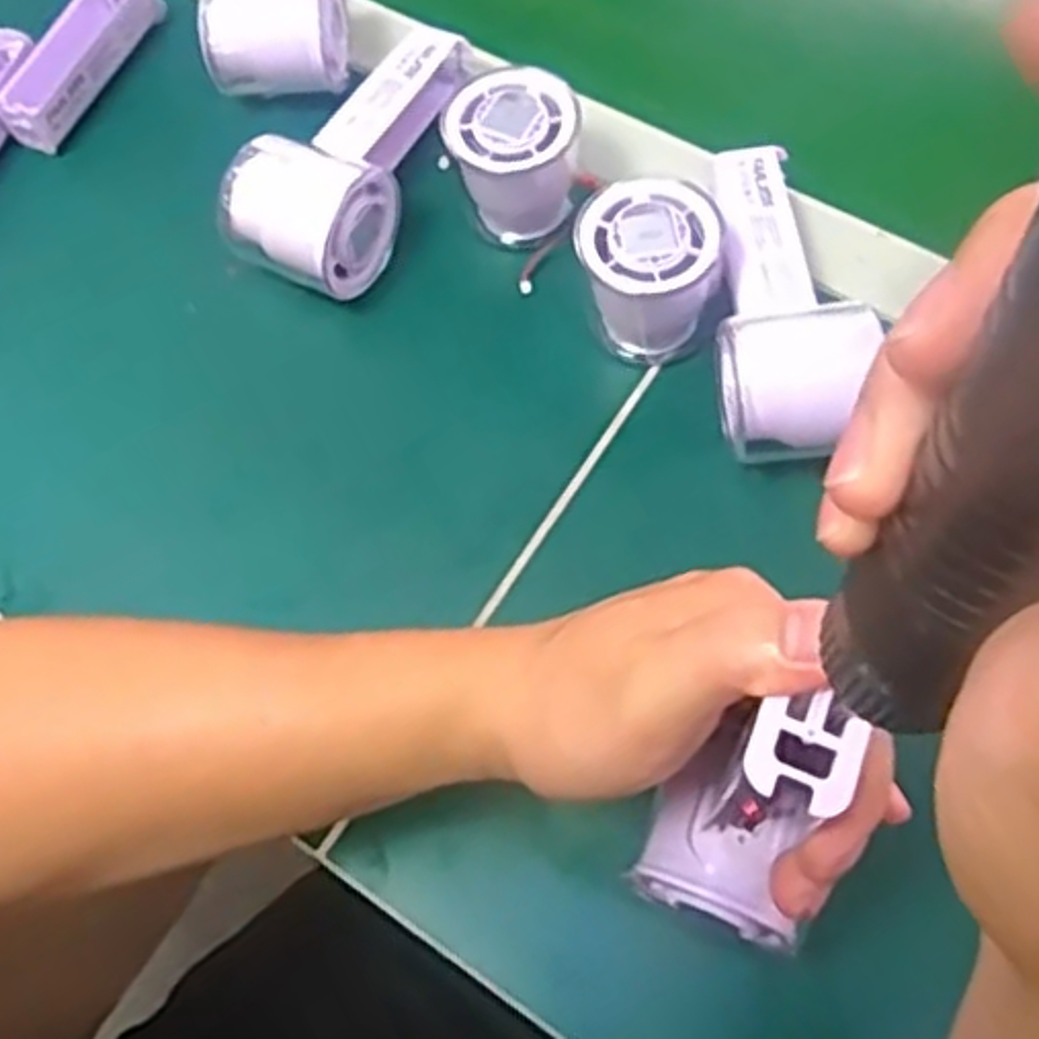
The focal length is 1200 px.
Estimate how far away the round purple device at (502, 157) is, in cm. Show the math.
Edge pixels: (510, 67), (510, 247)
Physical size ≈ 8.0 cm
Size in the image = 247 − 67 = 180 px
Distance = focal length × physical size / size in the image = 1200 × 8.0 / 180 = 53.3 cm
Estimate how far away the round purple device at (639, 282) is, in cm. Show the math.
Edge pixels: (647, 177), (647, 363)
Physical size ≈ 7.7 cm
Size in the image = 363 − 177 = 186 px
Distance = focal length × physical size / size in the image = 1200 × 7.7 / 186 = 49.7 cm
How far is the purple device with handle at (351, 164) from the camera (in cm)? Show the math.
Edge pixels: (424, 26), (312, 290)
Physical size ≈ 13.1 cm
Size in the image = √((424 − 312)² + (290 − 26)²) = 287 px
Distance = focal length × physical size / size in the image = 1200 × 13.1 / 287 = 54.8 cm
